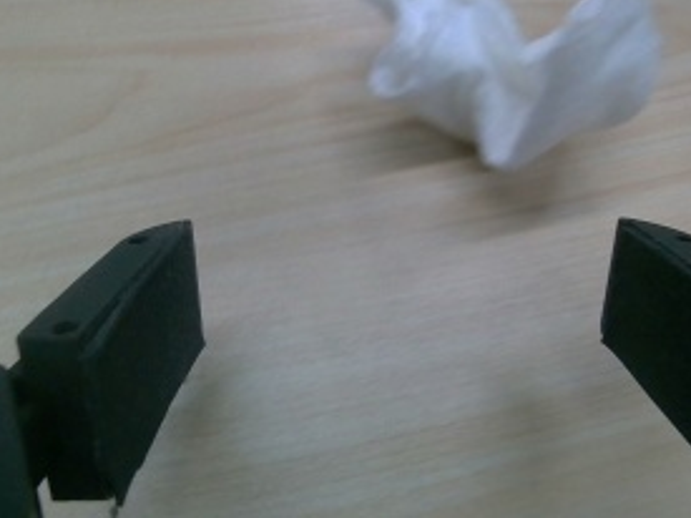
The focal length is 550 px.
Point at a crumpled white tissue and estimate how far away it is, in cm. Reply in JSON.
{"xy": [513, 66], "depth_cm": 12.9}
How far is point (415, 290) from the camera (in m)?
0.130
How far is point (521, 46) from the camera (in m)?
0.135
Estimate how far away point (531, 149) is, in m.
0.133
